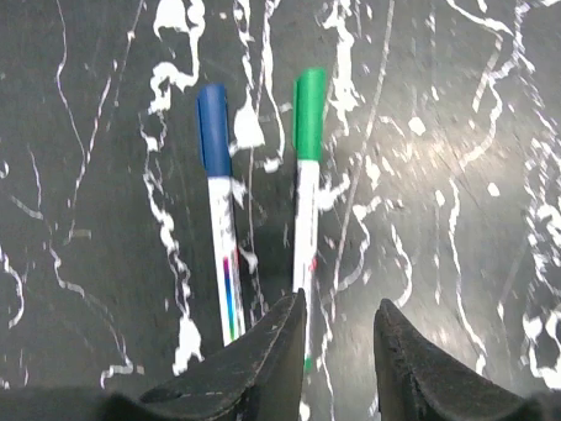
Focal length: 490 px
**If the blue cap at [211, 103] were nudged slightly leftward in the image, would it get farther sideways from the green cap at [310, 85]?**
yes

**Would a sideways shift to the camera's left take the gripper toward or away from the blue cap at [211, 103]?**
toward

